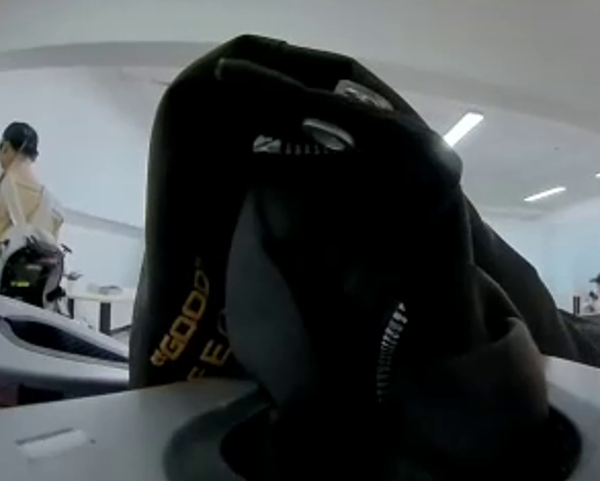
(1) Any idea how far the spot at (486, 64) is from the spot at (517, 58)?
(A) 10.6 centimetres
(B) 22.1 centimetres
Solution: B
(2) What's the camera depth reading for the spot at (502, 3)?
(A) 30.6 centimetres
(B) 116.7 centimetres
(C) 59.8 centimetres
Solution: B
(3) I need to know: is the spot at (486, 64) nearer the camera than the spot at (240, 316) is?
(A) No
(B) Yes
Solution: A
(4) Work out whether the spot at (498, 142) or the spot at (443, 78) is the more distant one.
(A) the spot at (498, 142)
(B) the spot at (443, 78)
Solution: A
(5) the depth at the spot at (517, 58)?
(A) 116.2 centimetres
(B) 65.5 centimetres
(C) 37.0 centimetres
Solution: A
